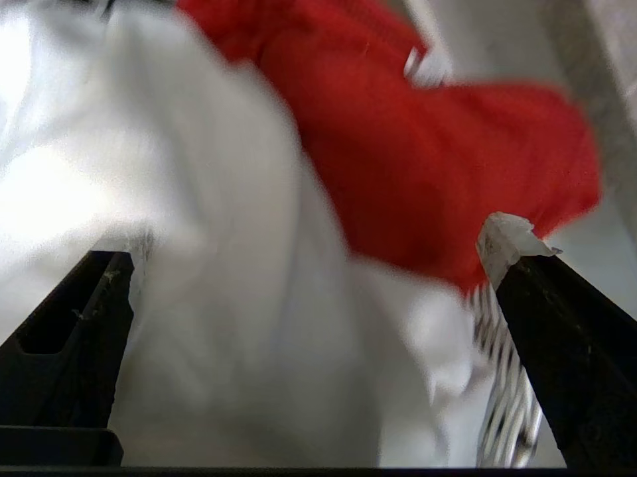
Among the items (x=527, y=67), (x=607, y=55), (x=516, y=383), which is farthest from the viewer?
(x=527, y=67)

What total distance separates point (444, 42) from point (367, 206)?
37.8cm

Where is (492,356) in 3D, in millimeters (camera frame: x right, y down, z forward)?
(96, 66, 249)

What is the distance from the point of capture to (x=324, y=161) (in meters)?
0.167

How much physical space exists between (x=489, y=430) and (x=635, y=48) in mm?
271

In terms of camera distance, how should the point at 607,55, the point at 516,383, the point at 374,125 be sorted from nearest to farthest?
1. the point at 374,125
2. the point at 516,383
3. the point at 607,55

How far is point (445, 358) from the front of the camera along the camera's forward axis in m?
0.180

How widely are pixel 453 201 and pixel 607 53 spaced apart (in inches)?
9.07

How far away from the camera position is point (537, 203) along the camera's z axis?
174mm

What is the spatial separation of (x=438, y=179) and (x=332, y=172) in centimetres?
4.0

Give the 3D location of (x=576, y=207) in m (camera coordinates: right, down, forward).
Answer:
(0.104, -0.013, 0.185)

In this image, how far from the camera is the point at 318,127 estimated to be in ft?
0.544

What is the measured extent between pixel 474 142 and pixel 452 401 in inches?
4.41

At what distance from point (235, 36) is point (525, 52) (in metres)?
0.288

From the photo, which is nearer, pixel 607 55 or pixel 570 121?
pixel 570 121

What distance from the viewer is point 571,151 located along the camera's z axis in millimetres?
177

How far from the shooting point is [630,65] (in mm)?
312

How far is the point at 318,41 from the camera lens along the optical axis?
6.81 inches

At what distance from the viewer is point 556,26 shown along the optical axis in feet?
1.071

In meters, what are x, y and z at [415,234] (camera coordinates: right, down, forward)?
(0.036, -0.001, 0.167)

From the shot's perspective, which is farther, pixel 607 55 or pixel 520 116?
pixel 607 55

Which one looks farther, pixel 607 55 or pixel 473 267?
pixel 607 55

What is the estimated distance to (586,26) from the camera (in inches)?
12.19
